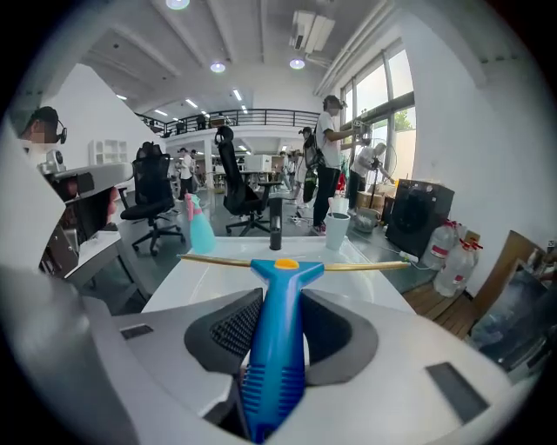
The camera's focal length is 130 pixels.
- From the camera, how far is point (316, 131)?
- Point (316, 131) lies at roughly 50.4 inches from the camera.
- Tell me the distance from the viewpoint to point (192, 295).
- Point (192, 295) is at a depth of 10.4 inches.
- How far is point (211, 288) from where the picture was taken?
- Point (211, 288) is at a depth of 11.5 inches.
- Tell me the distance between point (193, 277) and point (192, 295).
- The distance of point (193, 277) from point (192, 295) is about 2.4 inches.
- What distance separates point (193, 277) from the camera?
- The distance from the camera to point (193, 277) is 12.3 inches.
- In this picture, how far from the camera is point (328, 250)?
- The distance from the camera to point (328, 250) is 18.3 inches.
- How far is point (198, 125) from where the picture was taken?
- Relative to the camera, point (198, 125) sits at a depth of 186.8 inches.
